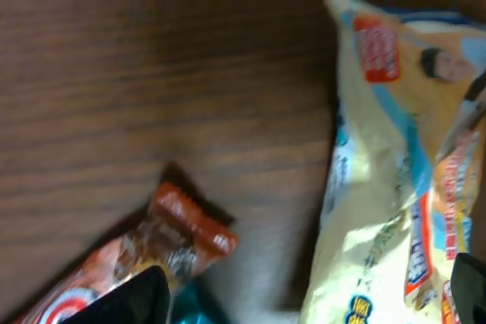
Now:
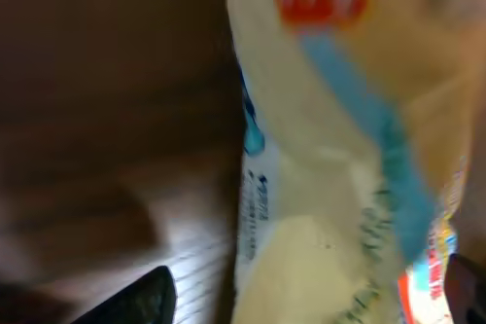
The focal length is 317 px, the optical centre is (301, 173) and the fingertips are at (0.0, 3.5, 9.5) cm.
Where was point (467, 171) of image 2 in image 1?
[479, 179]
